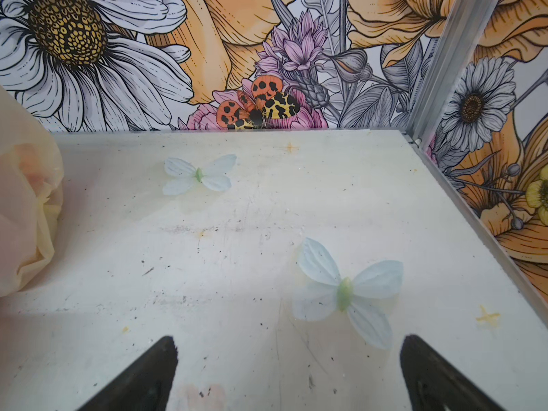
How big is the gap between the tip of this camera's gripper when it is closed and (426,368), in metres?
0.050

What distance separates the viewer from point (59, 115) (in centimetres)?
43.7

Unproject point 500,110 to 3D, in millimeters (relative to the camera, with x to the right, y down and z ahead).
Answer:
(304, -118, 294)

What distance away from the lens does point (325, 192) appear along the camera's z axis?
0.300 m

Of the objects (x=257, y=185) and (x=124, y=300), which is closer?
(x=124, y=300)

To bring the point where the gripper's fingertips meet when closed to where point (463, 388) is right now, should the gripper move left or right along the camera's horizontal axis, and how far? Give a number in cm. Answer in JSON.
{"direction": "right", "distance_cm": 4.8}

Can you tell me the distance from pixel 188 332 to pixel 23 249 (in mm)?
155

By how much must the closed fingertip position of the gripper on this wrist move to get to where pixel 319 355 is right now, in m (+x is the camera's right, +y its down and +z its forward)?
(0.031, 0.054, 0.080)

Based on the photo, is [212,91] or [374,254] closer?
[374,254]

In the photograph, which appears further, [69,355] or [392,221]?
[392,221]

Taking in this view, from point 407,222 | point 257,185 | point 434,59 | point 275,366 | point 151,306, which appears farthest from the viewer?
point 434,59

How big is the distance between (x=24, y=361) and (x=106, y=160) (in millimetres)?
254

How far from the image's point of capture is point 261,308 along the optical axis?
0.199 m

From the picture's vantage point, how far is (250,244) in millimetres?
246

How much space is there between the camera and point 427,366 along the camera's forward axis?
0.069m

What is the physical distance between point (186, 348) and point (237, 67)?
0.375 meters

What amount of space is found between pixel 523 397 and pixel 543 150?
9.70 inches

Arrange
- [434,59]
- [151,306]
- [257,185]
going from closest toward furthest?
[151,306]
[257,185]
[434,59]

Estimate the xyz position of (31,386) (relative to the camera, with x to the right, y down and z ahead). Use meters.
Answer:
(-0.171, 0.120, 0.167)

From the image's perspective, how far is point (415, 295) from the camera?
200 mm

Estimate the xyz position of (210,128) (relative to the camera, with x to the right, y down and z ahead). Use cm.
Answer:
(-12.0, -13.6, 45.5)

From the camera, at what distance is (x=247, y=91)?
1.352 feet

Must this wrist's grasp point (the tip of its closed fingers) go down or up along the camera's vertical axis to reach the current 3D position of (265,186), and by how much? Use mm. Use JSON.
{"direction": "up", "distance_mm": 78}

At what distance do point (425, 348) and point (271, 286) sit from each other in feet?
0.494

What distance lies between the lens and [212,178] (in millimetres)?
325

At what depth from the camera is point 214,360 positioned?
0.173m

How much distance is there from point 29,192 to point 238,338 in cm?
22.5
